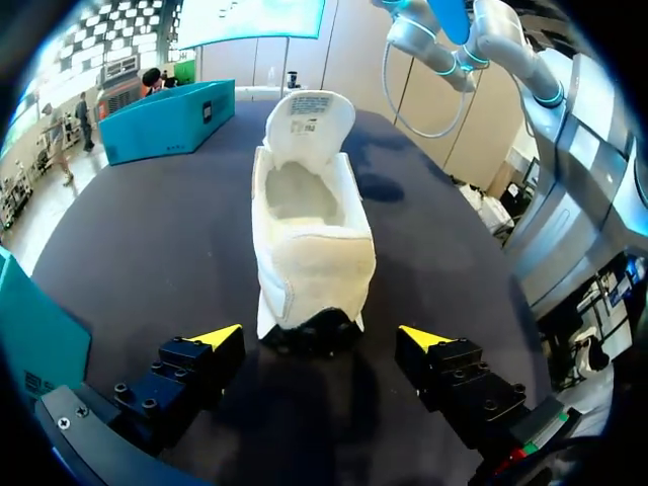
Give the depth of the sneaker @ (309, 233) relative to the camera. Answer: 101mm from the camera.
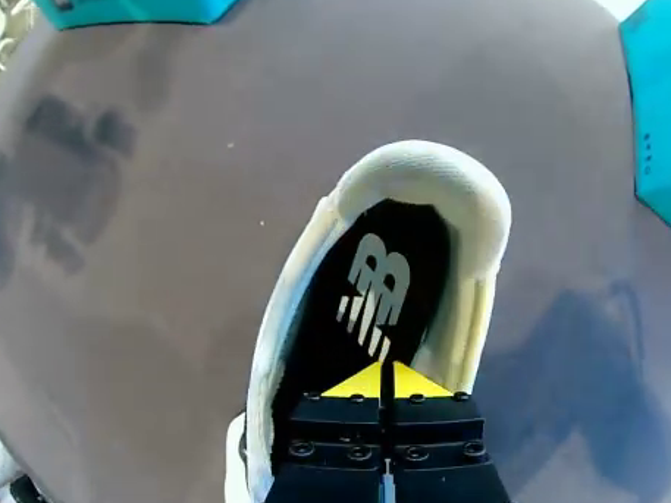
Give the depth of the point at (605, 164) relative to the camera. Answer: 182mm from the camera.
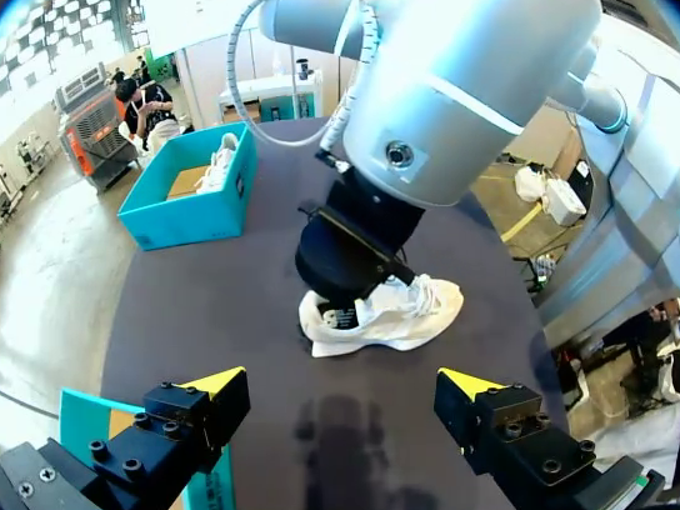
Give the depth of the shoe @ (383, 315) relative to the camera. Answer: 368mm from the camera.
